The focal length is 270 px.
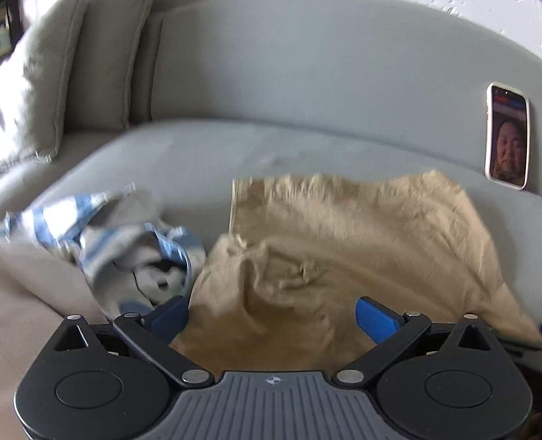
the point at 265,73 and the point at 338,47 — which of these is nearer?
the point at 338,47

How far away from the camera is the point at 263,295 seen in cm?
13.7

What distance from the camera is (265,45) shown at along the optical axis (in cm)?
39.3

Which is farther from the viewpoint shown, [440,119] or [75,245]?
[440,119]

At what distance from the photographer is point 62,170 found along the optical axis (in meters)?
0.374

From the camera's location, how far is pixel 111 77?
435 mm

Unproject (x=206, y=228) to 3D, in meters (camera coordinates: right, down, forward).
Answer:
(-0.058, 0.008, 0.232)

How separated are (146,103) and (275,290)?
1.893 feet

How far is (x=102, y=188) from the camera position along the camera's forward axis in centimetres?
29.6

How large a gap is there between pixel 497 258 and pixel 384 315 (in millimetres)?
169

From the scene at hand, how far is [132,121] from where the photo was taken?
1.757 ft

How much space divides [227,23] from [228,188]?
1.219ft

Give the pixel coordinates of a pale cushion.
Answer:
(26, 89)

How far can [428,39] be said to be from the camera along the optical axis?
28.0 cm

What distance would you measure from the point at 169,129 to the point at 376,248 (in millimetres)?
376

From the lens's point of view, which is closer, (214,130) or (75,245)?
(75,245)

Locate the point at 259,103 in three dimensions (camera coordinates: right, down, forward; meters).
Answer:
(-0.020, -0.208, 0.440)

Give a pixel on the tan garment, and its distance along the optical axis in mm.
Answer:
(343,242), 192 mm

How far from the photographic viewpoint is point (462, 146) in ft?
1.034

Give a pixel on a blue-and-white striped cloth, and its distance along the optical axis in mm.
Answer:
(104, 235), 190 mm
